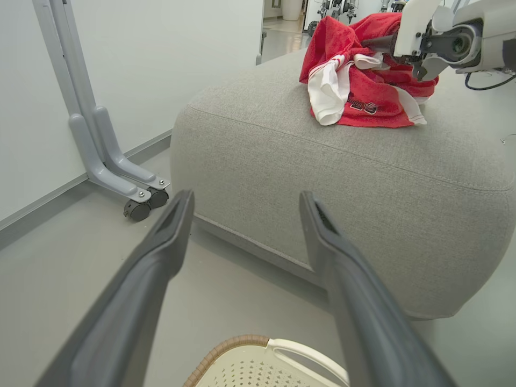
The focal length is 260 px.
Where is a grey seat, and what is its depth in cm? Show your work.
Location: (324, 177)
Edges: (187, 104), (513, 230)
Apparent size = sqrt((513 - 187)^2 + (230 - 104)^2) = 350 px
Real size: about 50.1 cm
Depth = focal length * real size / apparent size = 260 * 50.1 / 350 = 37.2 cm
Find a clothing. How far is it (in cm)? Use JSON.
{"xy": [362, 91], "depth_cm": 36.6}
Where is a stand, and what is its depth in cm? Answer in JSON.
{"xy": [120, 172], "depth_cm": 72.7}
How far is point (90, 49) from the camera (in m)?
0.60
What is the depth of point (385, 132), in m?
0.36
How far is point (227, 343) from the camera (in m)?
0.32
